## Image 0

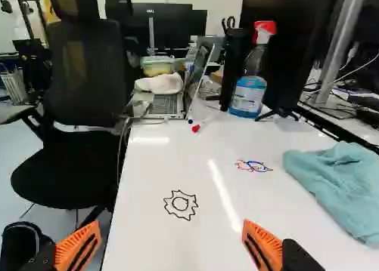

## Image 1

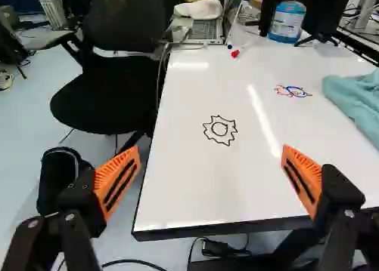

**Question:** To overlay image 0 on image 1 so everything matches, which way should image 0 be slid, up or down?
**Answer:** Up.

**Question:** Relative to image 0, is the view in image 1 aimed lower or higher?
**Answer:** Lower.

